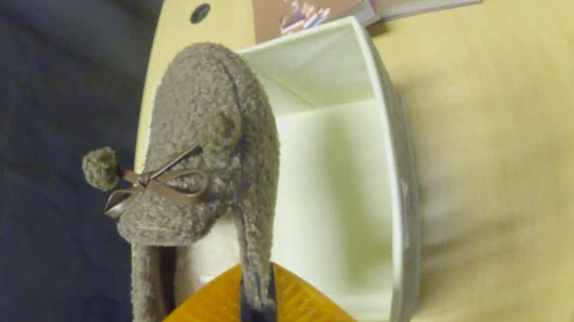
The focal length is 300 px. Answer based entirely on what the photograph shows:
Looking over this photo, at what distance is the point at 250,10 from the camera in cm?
47.6

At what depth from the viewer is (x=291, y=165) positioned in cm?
34.9

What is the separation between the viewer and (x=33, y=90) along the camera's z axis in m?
0.495

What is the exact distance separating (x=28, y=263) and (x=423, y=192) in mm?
743

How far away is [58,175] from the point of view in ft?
1.786

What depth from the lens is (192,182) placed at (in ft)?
0.405

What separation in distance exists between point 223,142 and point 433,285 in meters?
0.265

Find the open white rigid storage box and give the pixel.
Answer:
(400, 177)

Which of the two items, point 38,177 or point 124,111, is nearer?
point 38,177

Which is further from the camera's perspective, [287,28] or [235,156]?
[287,28]

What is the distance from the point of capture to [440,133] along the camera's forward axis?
28.8cm

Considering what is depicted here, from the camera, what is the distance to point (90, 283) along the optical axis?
0.562m

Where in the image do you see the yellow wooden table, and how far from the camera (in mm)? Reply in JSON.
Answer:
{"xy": [516, 214], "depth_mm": 230}

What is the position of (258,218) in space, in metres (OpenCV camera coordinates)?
(-0.012, 0.028, 0.127)

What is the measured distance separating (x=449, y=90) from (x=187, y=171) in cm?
29.0

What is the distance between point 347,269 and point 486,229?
150mm

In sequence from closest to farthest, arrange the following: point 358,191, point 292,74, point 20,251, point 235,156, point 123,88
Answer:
point 235,156 → point 292,74 → point 358,191 → point 20,251 → point 123,88

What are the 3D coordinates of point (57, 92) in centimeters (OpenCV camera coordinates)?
(-53.8, -18.4, 55.2)

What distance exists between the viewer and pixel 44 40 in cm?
50.2
